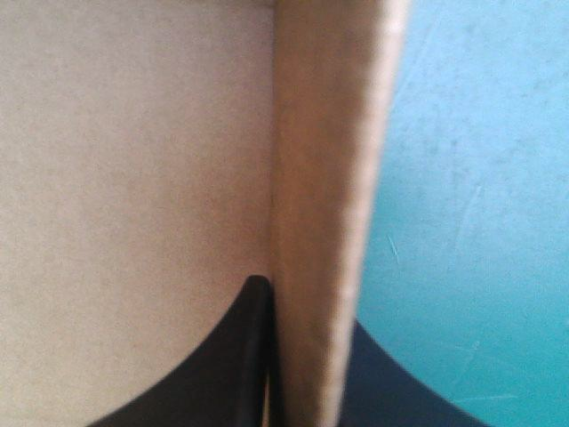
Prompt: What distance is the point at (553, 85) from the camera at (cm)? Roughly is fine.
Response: 15 cm

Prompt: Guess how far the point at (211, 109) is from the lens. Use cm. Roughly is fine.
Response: 15 cm

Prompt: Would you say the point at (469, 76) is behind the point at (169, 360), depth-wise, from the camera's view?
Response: no

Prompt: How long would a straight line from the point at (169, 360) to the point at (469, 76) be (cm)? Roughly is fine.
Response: 15 cm

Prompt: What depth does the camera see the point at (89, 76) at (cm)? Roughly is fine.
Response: 15 cm

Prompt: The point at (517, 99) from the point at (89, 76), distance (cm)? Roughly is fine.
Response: 14 cm

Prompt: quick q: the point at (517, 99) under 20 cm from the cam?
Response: yes

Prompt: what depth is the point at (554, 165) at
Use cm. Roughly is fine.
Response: 15 cm

